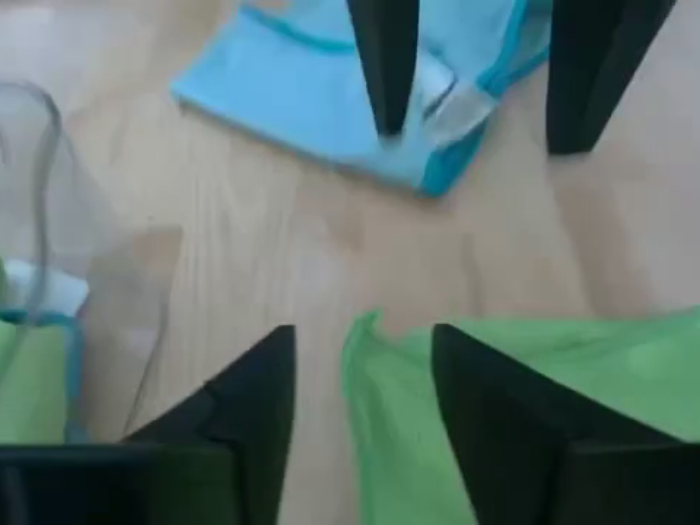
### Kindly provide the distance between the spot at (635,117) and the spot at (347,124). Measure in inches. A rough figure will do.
about 6 inches

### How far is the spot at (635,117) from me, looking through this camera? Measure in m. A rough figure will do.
about 0.26 meters

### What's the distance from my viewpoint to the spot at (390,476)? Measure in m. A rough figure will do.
about 0.17 meters

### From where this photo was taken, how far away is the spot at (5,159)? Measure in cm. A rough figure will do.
about 28 centimeters

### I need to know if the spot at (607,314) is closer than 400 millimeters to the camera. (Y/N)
Y

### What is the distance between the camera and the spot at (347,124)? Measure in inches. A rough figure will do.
about 10 inches

